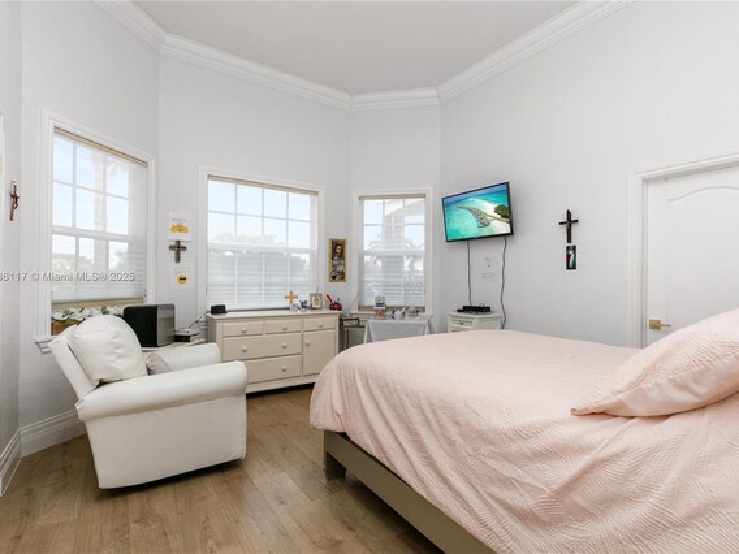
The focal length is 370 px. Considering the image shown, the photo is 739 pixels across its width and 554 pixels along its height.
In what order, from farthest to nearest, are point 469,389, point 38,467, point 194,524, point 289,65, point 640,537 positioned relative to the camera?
point 289,65 → point 38,467 → point 194,524 → point 469,389 → point 640,537

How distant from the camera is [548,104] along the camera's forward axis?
132 inches

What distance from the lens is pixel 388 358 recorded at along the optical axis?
1.88 meters

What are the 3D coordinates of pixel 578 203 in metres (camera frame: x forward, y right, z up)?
(3.11, 1.78, 0.62)

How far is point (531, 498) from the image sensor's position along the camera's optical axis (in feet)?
3.48

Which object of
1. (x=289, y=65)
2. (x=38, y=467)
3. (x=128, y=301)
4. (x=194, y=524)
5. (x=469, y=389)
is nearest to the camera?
(x=469, y=389)

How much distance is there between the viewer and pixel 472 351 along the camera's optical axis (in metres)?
2.02

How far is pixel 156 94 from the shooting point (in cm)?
371

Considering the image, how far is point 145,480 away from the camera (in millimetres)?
2077

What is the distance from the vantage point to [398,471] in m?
1.56

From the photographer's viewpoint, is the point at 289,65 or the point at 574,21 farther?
the point at 289,65

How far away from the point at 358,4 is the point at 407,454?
350 centimetres

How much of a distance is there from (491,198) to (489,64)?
144cm

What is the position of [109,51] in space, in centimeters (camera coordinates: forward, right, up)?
(319, -214, 187)

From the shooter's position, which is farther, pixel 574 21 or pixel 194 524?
pixel 574 21

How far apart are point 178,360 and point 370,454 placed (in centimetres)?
159

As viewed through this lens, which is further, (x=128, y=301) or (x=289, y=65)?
(x=289, y=65)

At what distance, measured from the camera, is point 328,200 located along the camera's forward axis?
470 cm

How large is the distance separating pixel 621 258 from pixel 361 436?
2392 millimetres

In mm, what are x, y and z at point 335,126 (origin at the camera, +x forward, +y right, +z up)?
(4775, -429, 1906)

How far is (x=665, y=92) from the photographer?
2.56m

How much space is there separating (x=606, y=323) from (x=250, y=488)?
279 cm

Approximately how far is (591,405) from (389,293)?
12.2 feet
